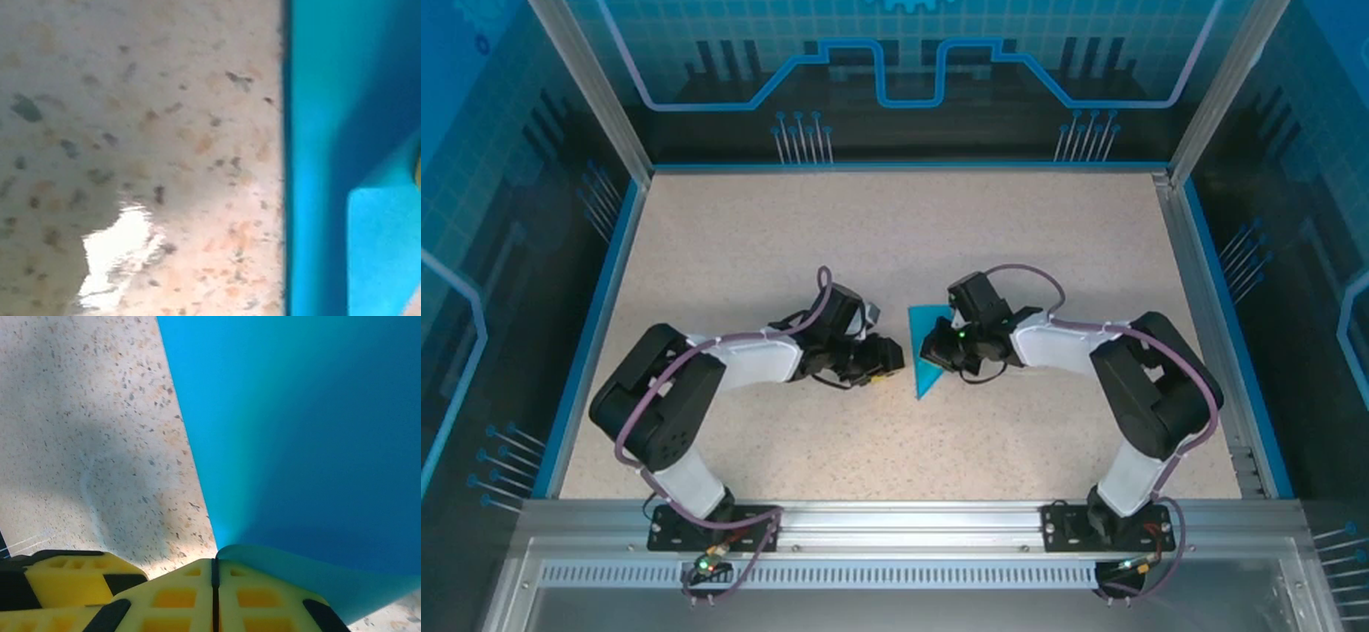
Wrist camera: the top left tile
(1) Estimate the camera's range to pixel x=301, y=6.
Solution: 11.2 cm
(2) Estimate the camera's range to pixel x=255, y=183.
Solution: 12.1 cm
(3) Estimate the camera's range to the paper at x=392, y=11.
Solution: 12.6 cm
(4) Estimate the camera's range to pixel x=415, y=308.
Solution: 18.2 cm
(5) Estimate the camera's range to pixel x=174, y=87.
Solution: 10.2 cm
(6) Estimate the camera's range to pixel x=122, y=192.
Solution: 10.1 cm
